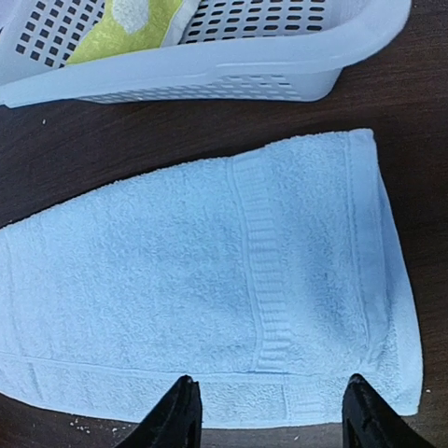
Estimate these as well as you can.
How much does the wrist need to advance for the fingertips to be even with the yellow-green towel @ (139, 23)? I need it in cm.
About 15.1 cm.
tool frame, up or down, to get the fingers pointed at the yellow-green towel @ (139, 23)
It's up in the gripper's frame.
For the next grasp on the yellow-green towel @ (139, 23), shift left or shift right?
My answer: left.
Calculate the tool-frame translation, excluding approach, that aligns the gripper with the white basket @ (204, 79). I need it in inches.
Go 0.9 in to the left and 3.6 in up.
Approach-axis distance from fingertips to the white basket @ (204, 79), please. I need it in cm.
About 4.6 cm along the axis.
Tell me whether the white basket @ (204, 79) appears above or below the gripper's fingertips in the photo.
The white basket @ (204, 79) appears above the gripper's fingertips in the photo.
